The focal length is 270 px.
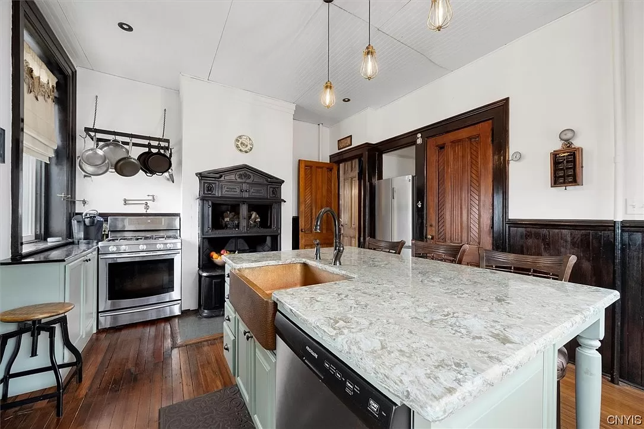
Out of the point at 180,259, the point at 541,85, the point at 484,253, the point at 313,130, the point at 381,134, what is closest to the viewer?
the point at 484,253

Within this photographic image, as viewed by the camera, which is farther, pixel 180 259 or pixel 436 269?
pixel 180 259

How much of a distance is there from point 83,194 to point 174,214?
987 mm

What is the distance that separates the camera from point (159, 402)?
1.77 m

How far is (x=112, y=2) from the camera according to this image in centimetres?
223

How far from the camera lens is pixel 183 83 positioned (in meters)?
3.38

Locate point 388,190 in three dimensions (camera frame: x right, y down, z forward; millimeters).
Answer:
(1007, -360, 4059)

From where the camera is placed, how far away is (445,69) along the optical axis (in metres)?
3.12

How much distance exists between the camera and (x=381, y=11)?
2.27 metres

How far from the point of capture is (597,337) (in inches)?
41.1

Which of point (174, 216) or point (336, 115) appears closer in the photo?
point (174, 216)

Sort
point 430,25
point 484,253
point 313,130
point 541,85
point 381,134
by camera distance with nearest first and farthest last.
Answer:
1. point 430,25
2. point 484,253
3. point 541,85
4. point 381,134
5. point 313,130

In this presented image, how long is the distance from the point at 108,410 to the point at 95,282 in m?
1.52

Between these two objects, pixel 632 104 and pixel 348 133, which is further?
pixel 348 133

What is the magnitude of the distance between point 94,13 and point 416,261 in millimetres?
3428

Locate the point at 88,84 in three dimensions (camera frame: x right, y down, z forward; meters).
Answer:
(-2.86, -1.59, 3.28)

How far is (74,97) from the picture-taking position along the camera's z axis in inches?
121

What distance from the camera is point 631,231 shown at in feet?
6.29

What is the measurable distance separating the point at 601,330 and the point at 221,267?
3390mm

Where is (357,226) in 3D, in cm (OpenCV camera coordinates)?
(59, 21, 441)

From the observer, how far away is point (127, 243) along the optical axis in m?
2.88

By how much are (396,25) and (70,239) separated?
13.2ft

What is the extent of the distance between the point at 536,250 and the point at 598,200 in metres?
0.59
